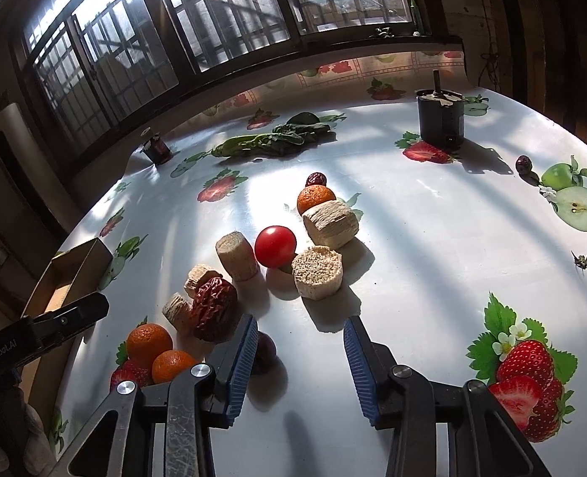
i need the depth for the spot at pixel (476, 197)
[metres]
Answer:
~0.182 m.
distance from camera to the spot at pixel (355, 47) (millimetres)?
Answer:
~882 mm.
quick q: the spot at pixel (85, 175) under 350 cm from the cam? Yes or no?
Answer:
Yes.
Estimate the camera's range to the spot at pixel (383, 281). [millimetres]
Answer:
~157 mm.
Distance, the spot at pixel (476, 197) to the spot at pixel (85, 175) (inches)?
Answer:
~85.8 in.
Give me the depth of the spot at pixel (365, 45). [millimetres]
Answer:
~868 mm.
